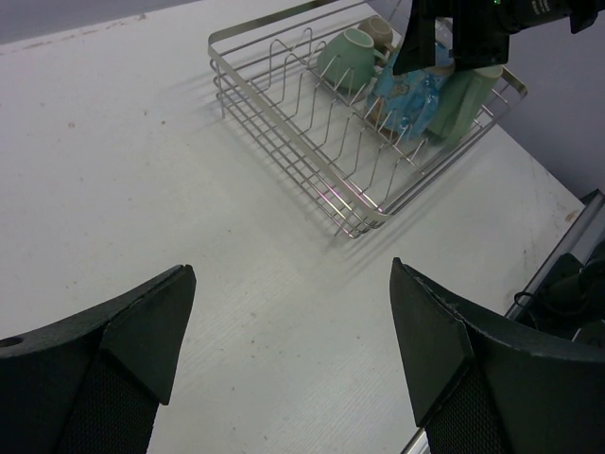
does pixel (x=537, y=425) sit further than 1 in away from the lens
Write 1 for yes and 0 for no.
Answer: 1
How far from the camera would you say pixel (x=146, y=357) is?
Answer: Roughly 4.3 in from the viewpoint.
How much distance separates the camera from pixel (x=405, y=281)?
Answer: I'd say 5.1 in.
